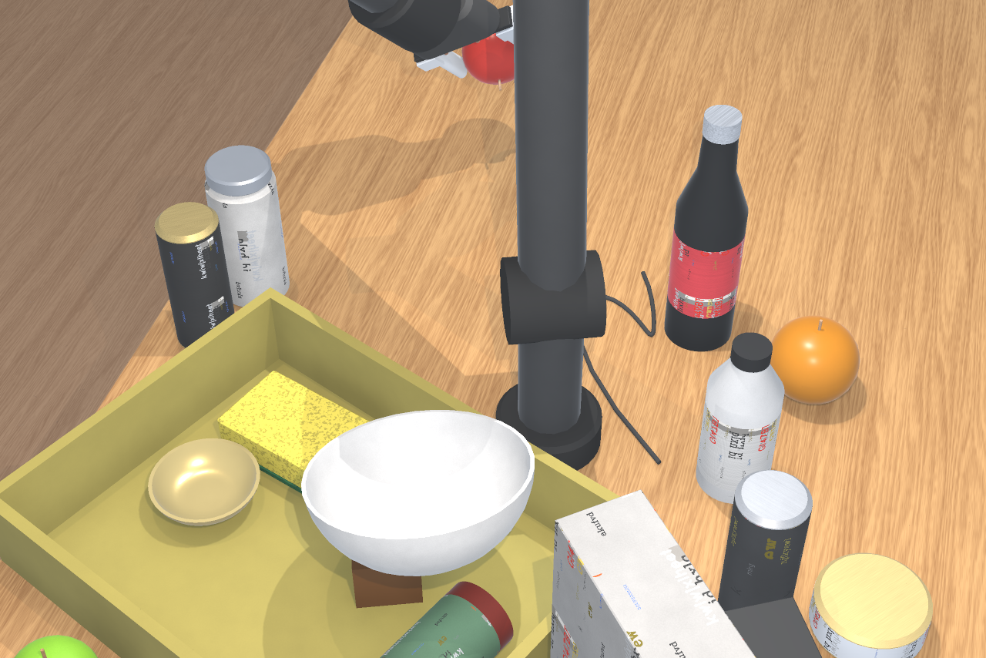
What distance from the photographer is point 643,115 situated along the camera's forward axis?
1580 mm

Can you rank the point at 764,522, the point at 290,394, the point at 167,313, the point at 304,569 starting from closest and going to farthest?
the point at 764,522 < the point at 304,569 < the point at 290,394 < the point at 167,313

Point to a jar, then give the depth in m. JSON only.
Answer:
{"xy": [248, 220], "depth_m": 1.288}

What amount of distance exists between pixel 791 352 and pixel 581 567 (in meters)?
0.416

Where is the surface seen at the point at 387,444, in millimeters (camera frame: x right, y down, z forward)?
(-80, 87, 1135)

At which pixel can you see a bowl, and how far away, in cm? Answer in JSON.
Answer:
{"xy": [420, 490], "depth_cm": 113.2}

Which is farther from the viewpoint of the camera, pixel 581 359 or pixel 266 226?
pixel 266 226

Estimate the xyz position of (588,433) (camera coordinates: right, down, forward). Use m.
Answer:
(0.077, 0.084, 1.202)

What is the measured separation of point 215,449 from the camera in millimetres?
1213

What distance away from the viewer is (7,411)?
7.378 ft

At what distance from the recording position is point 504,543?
1.162 m

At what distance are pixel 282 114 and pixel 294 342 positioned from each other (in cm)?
159.5

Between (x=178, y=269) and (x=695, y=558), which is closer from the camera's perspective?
(x=695, y=558)

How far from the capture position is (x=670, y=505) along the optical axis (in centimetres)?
119.2

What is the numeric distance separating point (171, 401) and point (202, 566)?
14.8 centimetres

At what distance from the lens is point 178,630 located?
43.48 inches

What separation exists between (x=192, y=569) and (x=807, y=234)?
66.5 centimetres

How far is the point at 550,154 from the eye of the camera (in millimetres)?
1038

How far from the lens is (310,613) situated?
1115 millimetres
